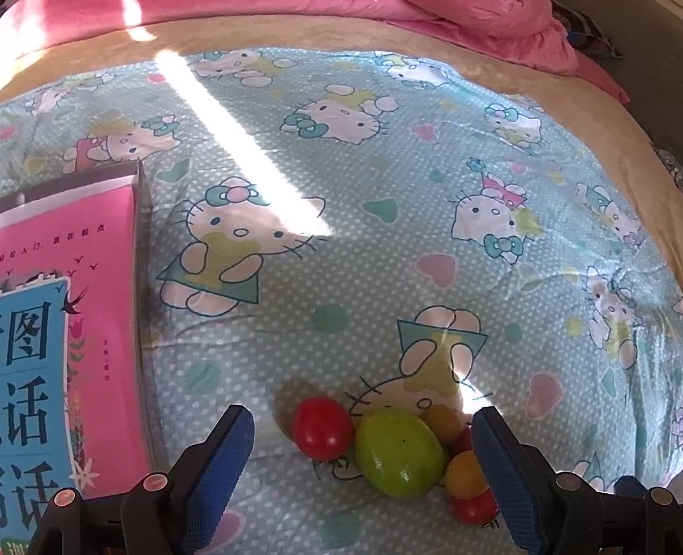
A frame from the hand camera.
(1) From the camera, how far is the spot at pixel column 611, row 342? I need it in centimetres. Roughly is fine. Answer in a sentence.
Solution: Relative to the camera, the spot at pixel column 611, row 342 sits at a depth of 24cm.
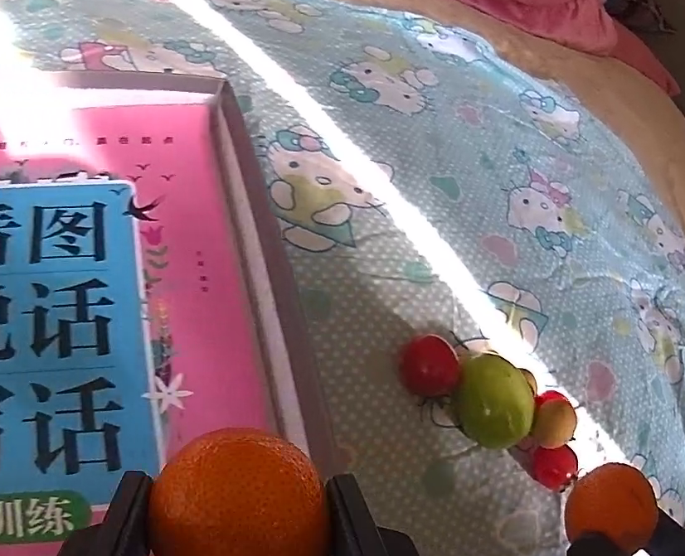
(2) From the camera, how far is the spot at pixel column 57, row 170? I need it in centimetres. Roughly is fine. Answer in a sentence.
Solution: Relative to the camera, the spot at pixel column 57, row 170 sits at a depth of 23cm.
